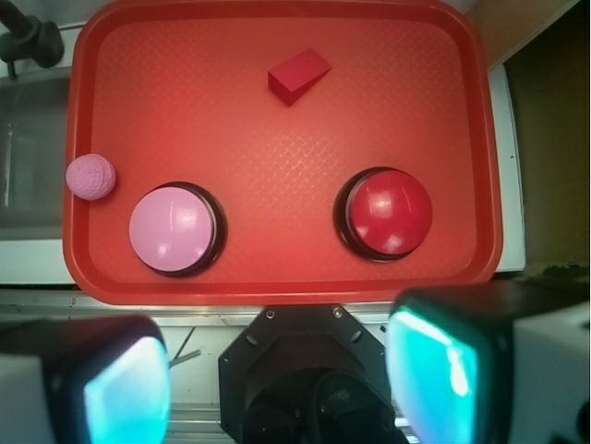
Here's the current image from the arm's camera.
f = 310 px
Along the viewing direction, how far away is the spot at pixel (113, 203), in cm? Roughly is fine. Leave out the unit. 28
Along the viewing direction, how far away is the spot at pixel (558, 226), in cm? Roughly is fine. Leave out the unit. 26
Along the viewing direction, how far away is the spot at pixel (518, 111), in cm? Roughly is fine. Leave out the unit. 30
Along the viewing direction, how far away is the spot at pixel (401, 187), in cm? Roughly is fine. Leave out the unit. 26
